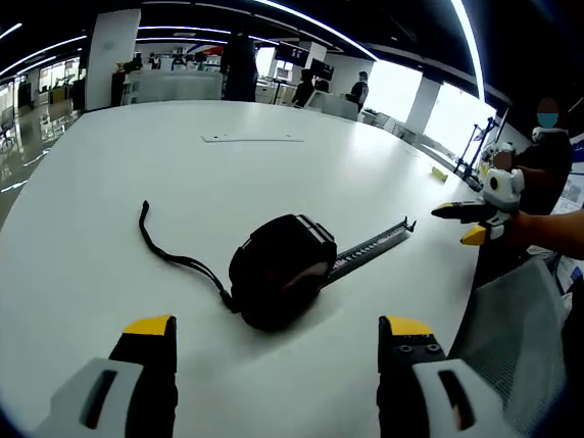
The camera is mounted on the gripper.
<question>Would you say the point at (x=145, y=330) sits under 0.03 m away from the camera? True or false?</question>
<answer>false</answer>
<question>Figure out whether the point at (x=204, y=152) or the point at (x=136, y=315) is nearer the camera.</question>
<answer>the point at (x=136, y=315)</answer>
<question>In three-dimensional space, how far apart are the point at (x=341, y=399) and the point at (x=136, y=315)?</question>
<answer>approx. 0.183 m</answer>
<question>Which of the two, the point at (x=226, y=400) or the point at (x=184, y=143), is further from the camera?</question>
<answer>the point at (x=184, y=143)</answer>
